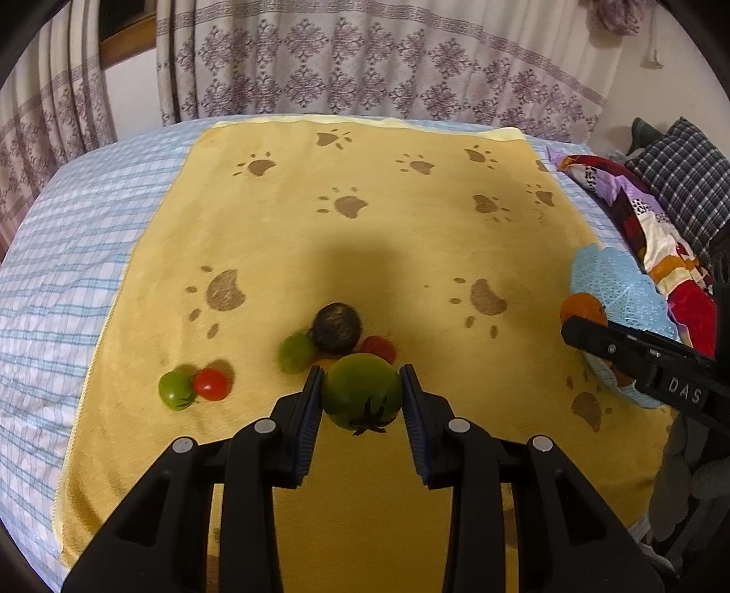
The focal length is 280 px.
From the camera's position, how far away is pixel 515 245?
312mm

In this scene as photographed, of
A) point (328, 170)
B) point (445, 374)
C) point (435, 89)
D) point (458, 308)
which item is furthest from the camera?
point (435, 89)

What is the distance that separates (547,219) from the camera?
0.357 m

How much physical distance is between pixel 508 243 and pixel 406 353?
0.204 metres

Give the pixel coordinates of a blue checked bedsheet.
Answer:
[69, 274]

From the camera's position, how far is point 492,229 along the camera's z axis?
32.4 centimetres

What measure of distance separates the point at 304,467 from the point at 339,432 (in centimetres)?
11.9

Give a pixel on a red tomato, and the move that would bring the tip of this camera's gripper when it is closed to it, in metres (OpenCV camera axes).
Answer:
(379, 347), offset (0.013, 0.000, 0.078)

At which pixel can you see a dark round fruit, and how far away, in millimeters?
(336, 326), 212 millimeters

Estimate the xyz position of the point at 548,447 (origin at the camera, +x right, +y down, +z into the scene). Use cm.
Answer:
(5.5, 4.3, 6.1)

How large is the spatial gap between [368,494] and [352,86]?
33.71 inches

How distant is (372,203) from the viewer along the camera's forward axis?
32.8 cm

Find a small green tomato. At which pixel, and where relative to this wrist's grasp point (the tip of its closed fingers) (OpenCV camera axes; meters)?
[295,352], offset (-0.048, 0.002, 0.066)

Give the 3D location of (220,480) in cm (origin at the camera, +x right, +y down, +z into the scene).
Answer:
(-4.3, 5.4, 6.4)

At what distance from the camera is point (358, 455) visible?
6.87 inches

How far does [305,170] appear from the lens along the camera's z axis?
1.166 feet

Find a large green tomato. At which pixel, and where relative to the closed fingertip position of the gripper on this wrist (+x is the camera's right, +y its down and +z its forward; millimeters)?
(363, 392), offset (1, 0, -28)

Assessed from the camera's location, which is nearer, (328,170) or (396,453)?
(396,453)

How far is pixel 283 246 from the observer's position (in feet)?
0.884

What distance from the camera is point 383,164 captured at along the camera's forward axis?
15.11 inches

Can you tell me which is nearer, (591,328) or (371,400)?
(371,400)

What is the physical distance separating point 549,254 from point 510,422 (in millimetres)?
239

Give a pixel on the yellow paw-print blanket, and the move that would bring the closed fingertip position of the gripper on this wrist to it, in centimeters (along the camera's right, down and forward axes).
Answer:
[365, 219], offset (0.4, -12.7, 17.9)
